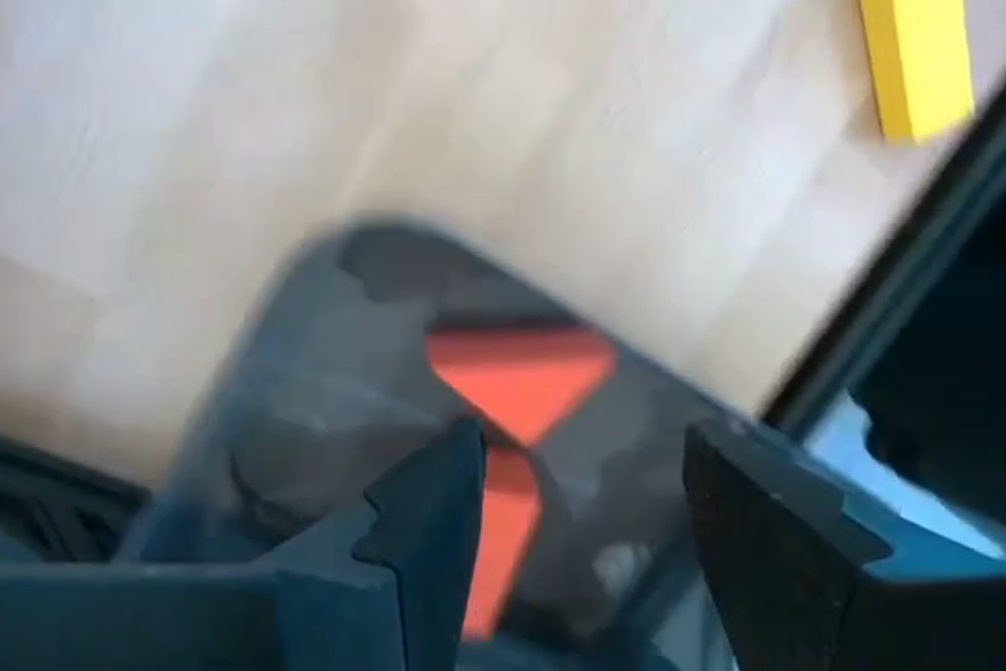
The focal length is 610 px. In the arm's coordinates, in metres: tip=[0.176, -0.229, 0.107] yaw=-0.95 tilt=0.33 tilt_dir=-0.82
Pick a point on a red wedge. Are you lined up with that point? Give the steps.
Red wedge: at (522, 373)
Going straight down, the gripper lands at: (441, 301)
Offset right in the image ≈ 0.019 m
Offset up in the image ≈ -0.017 m
Image right, in the arm's axes = (cos(yaw), sin(yaw)) = (cos(-0.95), sin(-0.95)) = (0.582, -0.813)
Image up, in the arm's axes = (-sin(yaw), cos(yaw)) = (0.813, 0.582)
Move = offset right · image right + offset up · image up = 0.019 · (0.582, -0.813) + (-0.017) · (0.813, 0.582) = (-0.003, -0.025) m
New position = tip + move = (0.176, -0.229) + (-0.003, -0.025) = (0.173, -0.254) m
Length of the move = √((-0.003)² + (-0.025)²) = 0.025 m
Lined up (within 0.02 m)? 0.025 ≥ 0.02, so no
